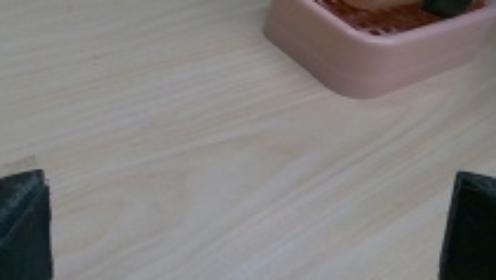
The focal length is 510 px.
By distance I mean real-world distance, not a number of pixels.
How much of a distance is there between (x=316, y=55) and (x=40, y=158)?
154mm

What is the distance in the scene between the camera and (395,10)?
0.947 feet

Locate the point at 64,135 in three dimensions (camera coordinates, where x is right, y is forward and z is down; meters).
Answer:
(-0.082, 0.220, -0.002)

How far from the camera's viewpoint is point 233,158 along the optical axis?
0.229 metres

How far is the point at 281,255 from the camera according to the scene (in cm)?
19.5

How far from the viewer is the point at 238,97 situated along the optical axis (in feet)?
0.860

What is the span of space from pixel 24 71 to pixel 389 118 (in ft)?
0.615

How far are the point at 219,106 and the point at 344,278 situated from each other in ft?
0.343

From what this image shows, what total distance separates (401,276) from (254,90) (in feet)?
0.389

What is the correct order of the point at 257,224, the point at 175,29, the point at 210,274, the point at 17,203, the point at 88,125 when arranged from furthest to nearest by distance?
the point at 175,29, the point at 88,125, the point at 257,224, the point at 210,274, the point at 17,203

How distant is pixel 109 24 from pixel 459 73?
0.209 m

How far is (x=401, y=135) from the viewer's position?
0.868 ft

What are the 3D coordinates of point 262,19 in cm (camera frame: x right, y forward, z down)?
(0.8, 32.6, -7.5)

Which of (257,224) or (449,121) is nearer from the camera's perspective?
(257,224)

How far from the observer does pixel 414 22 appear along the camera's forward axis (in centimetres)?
28.8

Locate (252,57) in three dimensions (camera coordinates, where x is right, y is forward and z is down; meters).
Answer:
(0.002, 0.293, -0.046)

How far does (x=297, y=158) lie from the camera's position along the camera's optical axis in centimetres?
23.7

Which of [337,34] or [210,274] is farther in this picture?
[337,34]

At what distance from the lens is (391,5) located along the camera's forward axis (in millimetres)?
286

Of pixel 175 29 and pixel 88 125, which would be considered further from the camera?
pixel 175 29

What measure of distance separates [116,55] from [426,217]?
173 mm

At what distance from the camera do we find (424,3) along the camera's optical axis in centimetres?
28.5

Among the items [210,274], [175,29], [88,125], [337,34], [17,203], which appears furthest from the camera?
[175,29]
